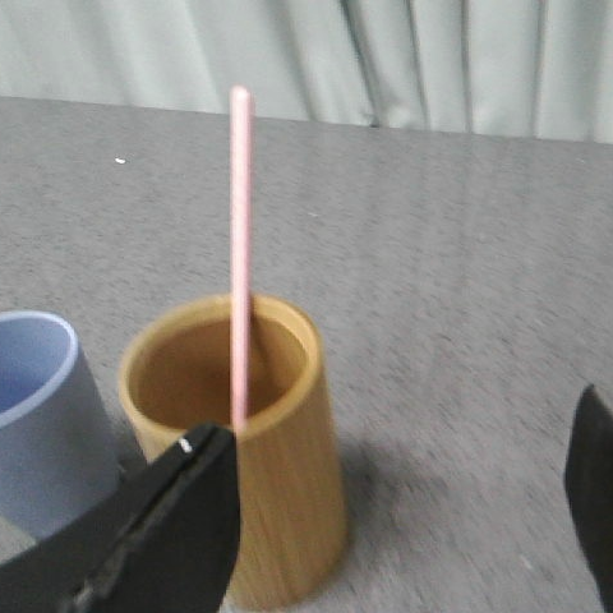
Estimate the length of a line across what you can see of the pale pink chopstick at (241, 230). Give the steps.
Physical size ~ 13.8 cm
Endpoints: (241, 87), (241, 431)
Size in the image = 431 - 87 = 344 px
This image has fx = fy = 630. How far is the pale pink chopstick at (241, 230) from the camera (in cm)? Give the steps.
Depth = focal length * physical size / size in the image = 630 * 13.8 / 344 = 25.3 cm
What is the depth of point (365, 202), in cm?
60.7
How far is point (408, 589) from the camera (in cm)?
31.1
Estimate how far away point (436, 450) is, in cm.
37.5
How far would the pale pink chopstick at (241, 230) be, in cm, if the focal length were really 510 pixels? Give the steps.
Depth = focal length * physical size / size in the image = 510 * 13.8 / 344 = 20.5 cm
